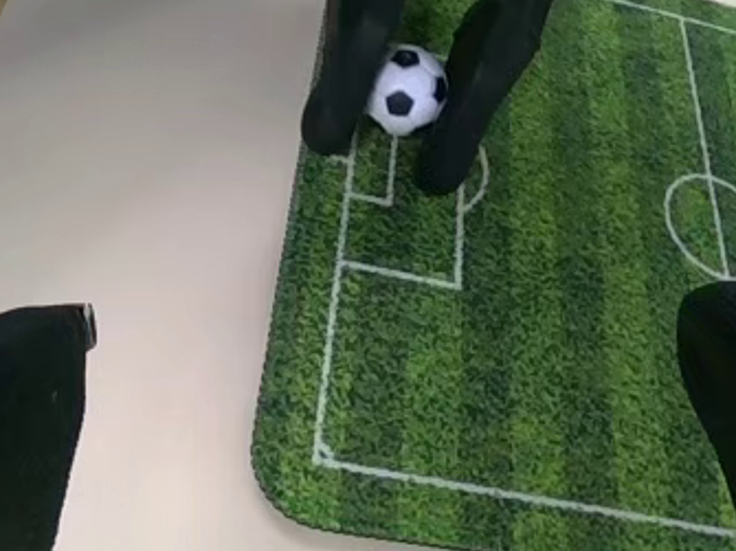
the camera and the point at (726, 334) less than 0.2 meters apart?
Yes
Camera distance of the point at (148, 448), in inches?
6.8 inches
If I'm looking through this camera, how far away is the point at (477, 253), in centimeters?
21.3 centimeters
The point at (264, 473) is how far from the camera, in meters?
0.173 meters
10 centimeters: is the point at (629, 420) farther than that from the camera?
Yes
